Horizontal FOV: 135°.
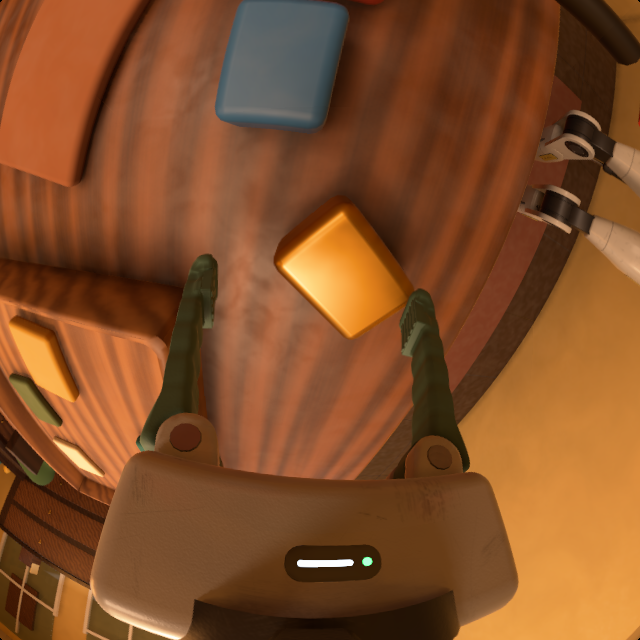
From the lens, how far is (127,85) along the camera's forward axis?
0.408 ft

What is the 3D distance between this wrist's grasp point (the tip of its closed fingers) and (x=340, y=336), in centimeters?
10.7

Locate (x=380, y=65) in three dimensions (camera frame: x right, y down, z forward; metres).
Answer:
(0.045, -0.189, 0.135)

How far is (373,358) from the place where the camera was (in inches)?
11.50

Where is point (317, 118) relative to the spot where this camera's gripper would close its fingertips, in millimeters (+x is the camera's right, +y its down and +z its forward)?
(3, -96, -50)

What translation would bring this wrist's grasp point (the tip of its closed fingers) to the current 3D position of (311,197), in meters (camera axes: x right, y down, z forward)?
(-0.003, -0.076, 0.021)

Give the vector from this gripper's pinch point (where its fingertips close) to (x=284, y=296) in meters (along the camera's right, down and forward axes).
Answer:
(-0.028, -0.002, 0.071)

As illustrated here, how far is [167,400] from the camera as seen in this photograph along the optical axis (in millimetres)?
75

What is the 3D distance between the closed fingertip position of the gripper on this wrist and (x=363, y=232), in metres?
0.050

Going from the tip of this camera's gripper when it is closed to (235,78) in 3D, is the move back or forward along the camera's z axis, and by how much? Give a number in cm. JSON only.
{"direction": "back", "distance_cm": 6.9}

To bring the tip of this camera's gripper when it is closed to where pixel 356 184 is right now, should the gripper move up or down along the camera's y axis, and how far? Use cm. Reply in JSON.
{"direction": "up", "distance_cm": 8.6}

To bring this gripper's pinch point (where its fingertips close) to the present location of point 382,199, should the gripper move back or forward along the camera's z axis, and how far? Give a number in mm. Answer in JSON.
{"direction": "forward", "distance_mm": 23}

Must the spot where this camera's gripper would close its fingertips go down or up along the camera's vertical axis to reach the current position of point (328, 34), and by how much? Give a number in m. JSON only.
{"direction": "up", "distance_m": 0.142}

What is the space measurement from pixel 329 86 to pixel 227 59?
0.064 m

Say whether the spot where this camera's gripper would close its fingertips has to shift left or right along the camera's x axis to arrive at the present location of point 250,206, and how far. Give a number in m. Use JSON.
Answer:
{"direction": "left", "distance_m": 0.051}

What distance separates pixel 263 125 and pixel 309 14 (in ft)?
0.265

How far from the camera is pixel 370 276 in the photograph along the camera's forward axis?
18.2 centimetres

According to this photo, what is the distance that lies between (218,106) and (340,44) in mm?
81

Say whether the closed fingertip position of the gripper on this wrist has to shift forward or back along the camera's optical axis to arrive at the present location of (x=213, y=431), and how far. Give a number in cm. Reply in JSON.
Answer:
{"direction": "back", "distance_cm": 10.8}

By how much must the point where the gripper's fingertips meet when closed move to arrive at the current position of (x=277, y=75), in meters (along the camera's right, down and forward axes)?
(-0.020, -0.118, -0.068)
